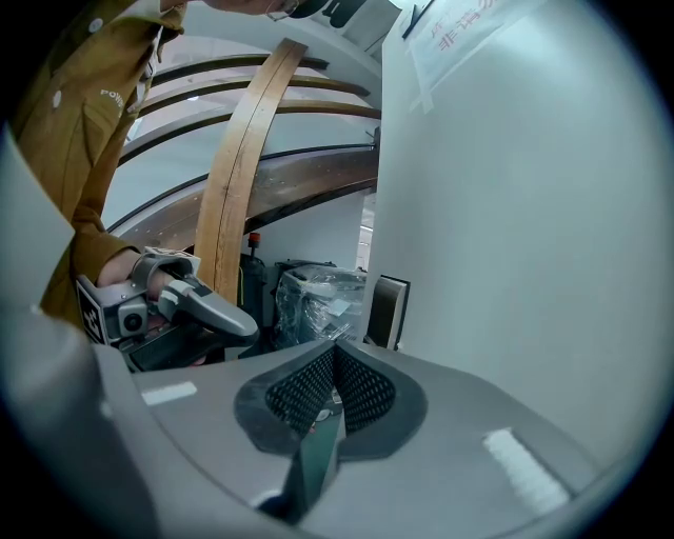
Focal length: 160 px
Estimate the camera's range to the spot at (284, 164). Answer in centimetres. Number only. 64.1
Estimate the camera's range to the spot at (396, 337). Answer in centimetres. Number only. 18.9
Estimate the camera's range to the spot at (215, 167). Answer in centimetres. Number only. 38.5
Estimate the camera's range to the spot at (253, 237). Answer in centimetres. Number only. 111.1
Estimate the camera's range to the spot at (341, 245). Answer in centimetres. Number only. 219.8
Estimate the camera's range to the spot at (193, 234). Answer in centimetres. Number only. 48.8
